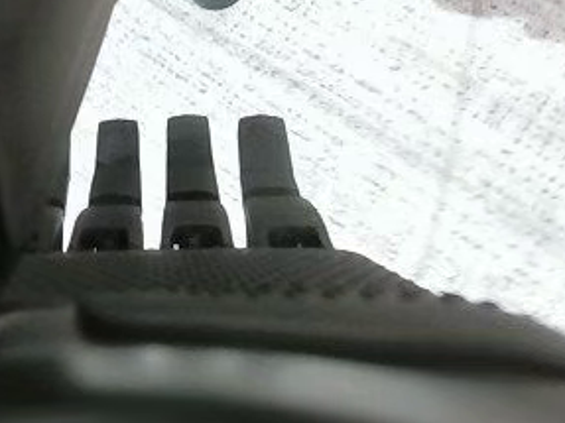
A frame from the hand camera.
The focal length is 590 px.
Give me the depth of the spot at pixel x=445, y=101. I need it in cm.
approx. 58.2 centimeters
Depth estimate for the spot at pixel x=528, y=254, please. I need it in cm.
approx. 60.2 centimeters
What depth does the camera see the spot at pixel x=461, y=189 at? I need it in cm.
approx. 59.1 centimeters
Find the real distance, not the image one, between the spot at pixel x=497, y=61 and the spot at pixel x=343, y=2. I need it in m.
approx. 0.136 meters
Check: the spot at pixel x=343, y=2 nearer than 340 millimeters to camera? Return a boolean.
false
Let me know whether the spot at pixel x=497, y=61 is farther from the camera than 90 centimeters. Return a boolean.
false
